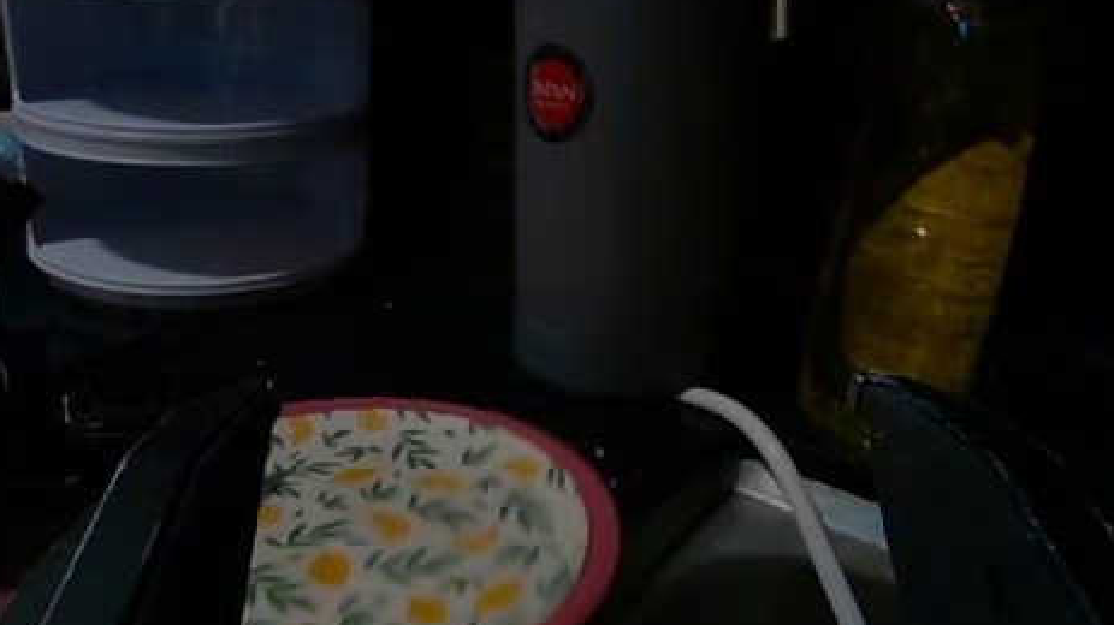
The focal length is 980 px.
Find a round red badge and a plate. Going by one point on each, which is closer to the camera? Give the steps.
Round red badge: at (554, 73), depth ~ 46.5 cm
Plate: at (436, 542), depth ~ 35.4 cm
Depths: 35.4 < 46.5
Closer: plate
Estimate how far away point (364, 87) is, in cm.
64.1
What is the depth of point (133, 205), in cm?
60.3
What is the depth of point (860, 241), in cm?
47.4
